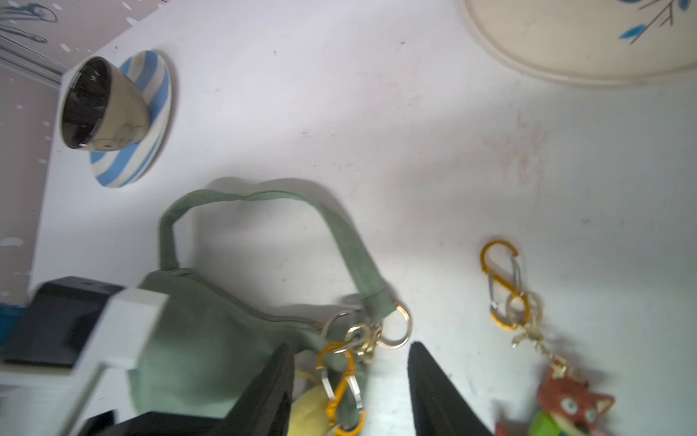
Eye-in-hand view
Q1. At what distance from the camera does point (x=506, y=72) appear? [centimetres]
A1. Roughly 17.9 cm from the viewpoint.

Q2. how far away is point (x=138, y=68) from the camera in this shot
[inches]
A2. Point (x=138, y=68) sits about 14.7 in away.

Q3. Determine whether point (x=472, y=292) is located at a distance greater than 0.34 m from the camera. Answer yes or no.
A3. No.

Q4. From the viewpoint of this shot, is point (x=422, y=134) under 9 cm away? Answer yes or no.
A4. No.

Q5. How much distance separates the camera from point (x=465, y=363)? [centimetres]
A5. It's 16.6 cm away.

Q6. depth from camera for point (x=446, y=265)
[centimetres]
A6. About 17.8 cm.

